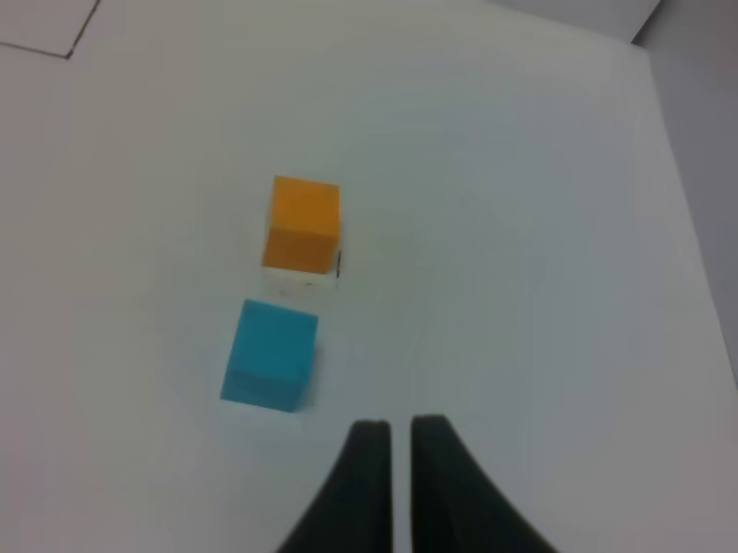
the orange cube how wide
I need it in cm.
To grasp the orange cube, the gripper must open about 4.2 cm.
